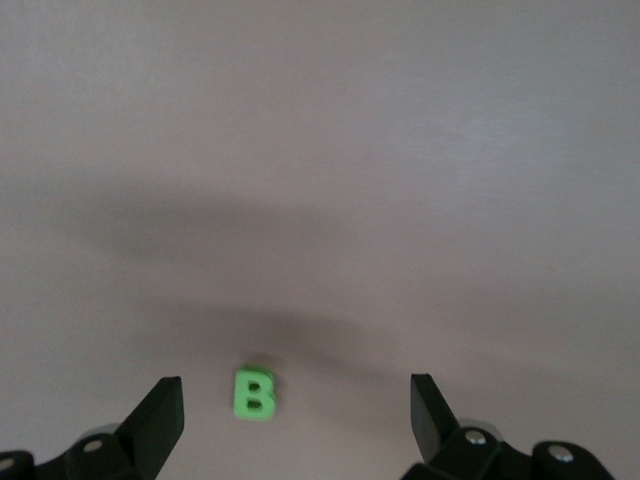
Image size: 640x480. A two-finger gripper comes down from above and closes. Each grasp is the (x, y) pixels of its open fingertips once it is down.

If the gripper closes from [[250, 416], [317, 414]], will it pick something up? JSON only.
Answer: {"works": false, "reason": "finger_hits_object"}

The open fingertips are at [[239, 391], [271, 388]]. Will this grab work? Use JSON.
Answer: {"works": false, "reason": "too_narrow"}

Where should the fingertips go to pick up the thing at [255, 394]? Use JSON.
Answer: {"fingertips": [[218, 387], [293, 391]]}

